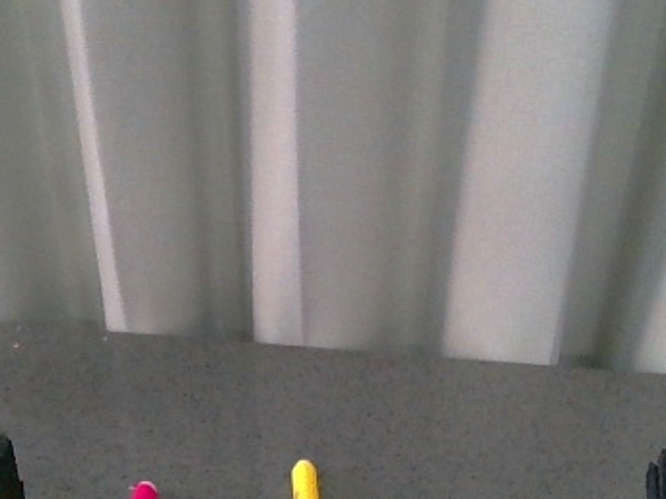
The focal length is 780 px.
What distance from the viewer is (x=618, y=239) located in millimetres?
645

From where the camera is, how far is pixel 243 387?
0.600 metres

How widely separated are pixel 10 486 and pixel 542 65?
506mm

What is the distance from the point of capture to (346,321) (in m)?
0.665

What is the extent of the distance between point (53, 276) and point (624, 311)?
0.506 m

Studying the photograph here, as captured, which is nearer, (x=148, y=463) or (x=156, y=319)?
(x=148, y=463)

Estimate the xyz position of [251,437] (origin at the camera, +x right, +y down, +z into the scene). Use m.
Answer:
(-0.058, 0.135, 0.545)

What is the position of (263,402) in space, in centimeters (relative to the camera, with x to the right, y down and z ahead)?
(-5.4, 11.7, 58.3)

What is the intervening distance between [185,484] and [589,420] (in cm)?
29.8

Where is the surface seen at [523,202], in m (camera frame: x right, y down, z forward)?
(0.139, -0.034, 0.588)

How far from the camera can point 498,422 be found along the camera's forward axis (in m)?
0.573

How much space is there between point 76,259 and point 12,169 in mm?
99

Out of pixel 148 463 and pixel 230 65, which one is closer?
pixel 148 463

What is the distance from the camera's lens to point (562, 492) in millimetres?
508

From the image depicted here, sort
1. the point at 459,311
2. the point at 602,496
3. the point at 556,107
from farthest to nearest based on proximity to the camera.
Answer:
the point at 459,311 → the point at 556,107 → the point at 602,496

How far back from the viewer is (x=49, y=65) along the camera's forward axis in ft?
2.004

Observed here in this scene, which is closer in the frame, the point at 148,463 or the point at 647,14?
the point at 148,463

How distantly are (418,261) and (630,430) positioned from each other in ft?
0.679

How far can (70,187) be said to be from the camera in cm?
65.8

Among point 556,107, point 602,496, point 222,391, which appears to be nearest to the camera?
point 602,496

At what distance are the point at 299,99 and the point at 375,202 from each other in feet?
0.367

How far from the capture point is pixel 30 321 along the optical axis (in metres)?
0.702

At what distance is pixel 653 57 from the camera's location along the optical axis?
0.572m
